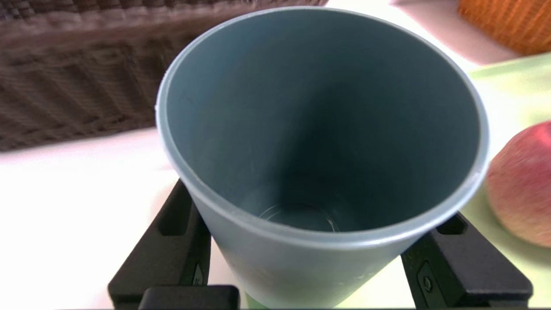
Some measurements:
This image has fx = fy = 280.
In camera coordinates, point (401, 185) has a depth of 10 centimetres.
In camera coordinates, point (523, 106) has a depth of 24 centimetres.
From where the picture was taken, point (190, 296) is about 6 centimetres away.
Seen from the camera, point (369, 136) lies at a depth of 11 centimetres.
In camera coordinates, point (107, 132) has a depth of 22 centimetres.
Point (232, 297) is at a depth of 6 centimetres.
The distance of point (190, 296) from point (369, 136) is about 9 centimetres.
